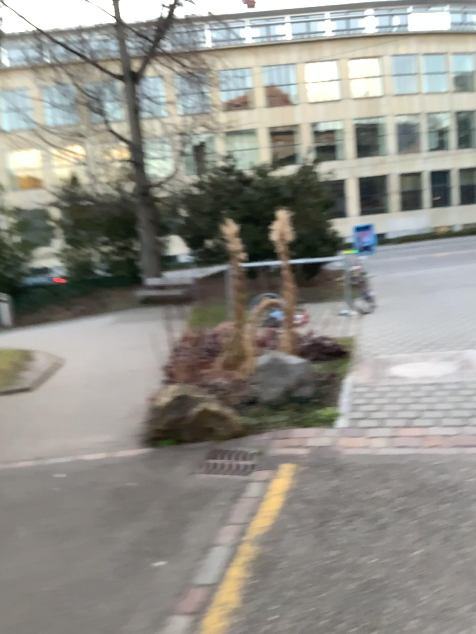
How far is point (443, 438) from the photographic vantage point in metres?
3.75

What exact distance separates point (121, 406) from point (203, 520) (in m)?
2.16

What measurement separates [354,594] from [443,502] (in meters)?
0.92

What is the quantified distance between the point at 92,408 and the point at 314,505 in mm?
2590

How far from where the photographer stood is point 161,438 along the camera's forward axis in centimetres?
427

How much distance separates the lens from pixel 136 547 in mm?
2750

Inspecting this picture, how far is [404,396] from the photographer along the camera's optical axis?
4.61 m

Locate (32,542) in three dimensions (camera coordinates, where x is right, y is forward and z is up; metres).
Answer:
(-1.10, 2.88, -1.25)

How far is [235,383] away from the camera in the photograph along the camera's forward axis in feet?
16.3

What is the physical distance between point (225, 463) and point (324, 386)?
4.74 feet

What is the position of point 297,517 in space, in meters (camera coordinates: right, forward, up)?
(0.33, 2.90, -1.13)

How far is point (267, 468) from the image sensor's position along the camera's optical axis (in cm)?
364

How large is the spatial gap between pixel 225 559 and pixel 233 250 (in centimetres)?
292

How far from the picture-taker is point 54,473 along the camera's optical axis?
12.5 ft

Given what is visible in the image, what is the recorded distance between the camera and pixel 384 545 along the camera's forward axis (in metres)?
2.54

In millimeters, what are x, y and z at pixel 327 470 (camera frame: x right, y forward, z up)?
(590, 3488, -1049)

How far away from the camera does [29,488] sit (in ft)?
11.8

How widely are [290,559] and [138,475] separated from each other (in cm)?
149
